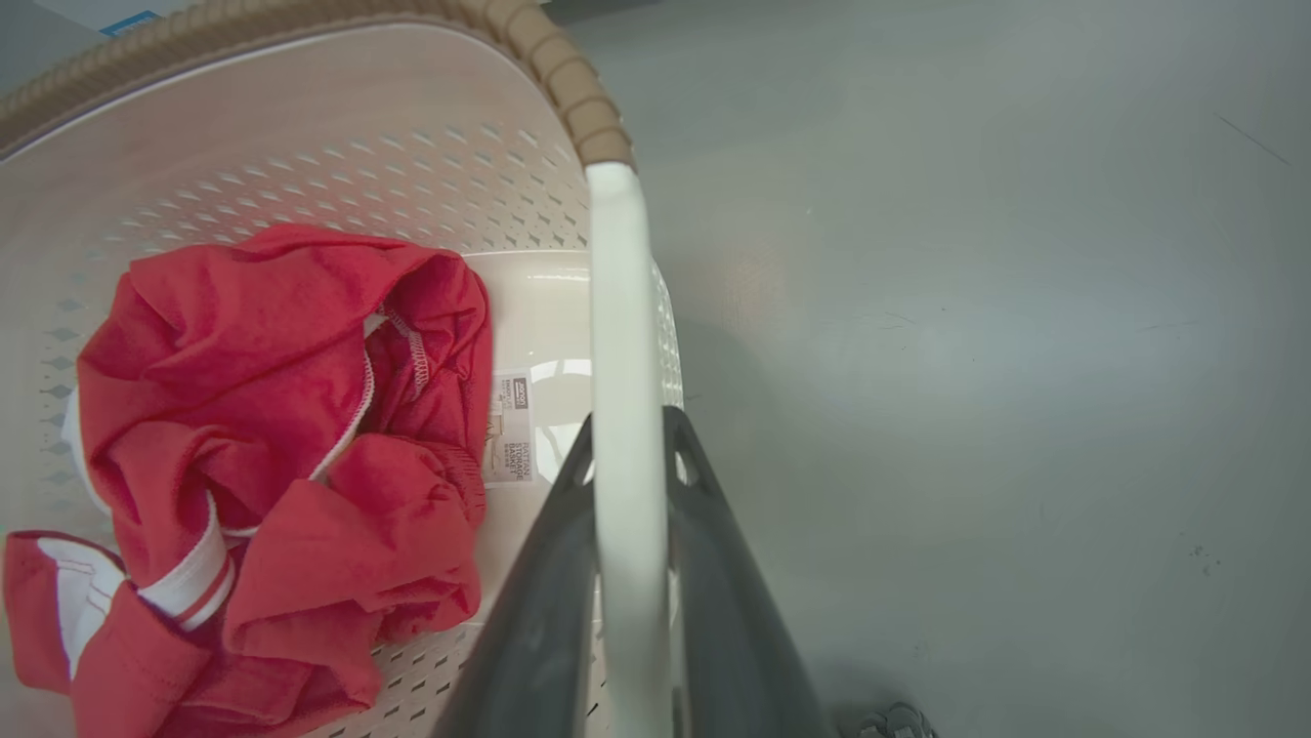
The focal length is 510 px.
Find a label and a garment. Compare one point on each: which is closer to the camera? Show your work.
Label: pixel (507, 442), depth ≈ 22.2 cm
Garment: pixel (280, 428), depth ≈ 18.8 cm
Comparison: 18.8 < 22.2
Closer: garment
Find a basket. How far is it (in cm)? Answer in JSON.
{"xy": [407, 121], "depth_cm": 14.9}
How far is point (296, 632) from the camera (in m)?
0.159
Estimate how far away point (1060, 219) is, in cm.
19.9
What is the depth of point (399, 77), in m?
0.134
